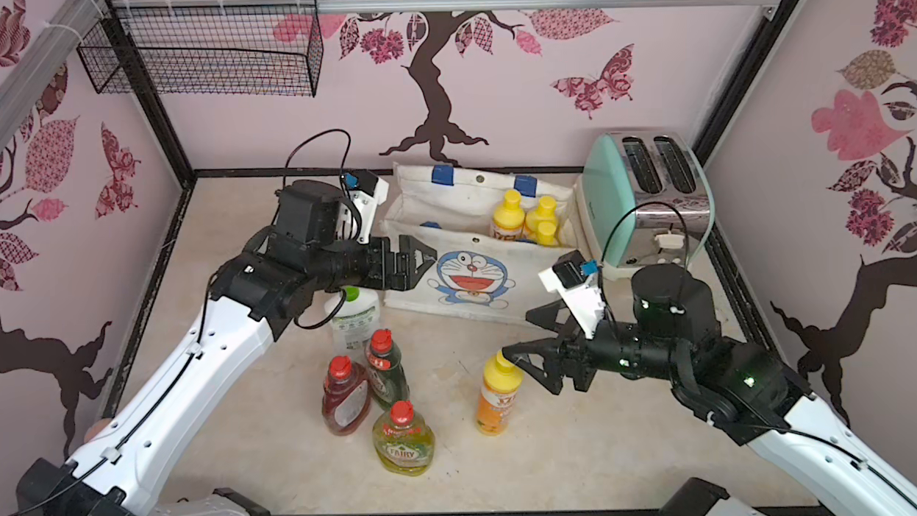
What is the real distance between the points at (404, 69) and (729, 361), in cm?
80.3
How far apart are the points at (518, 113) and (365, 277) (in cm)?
68.1
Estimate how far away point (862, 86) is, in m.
0.81
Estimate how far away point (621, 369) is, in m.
0.58
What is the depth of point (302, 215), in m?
0.55
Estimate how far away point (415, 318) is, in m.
0.99
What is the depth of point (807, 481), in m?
0.47
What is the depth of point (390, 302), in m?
1.01
